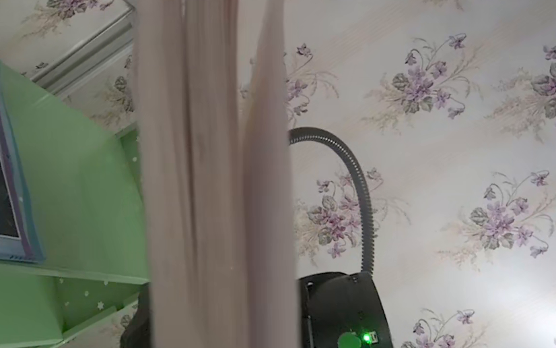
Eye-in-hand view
- the spot at x=327, y=94 distance to camera: 738 millimetres.
- the spot at x=63, y=177 camera range: 393 millimetres.
- the spot at x=62, y=233 observed depth: 353 millimetres.
- the spot at x=489, y=36 depth estimate: 726 millimetres.
- range to the spot at x=336, y=216: 745 millimetres.
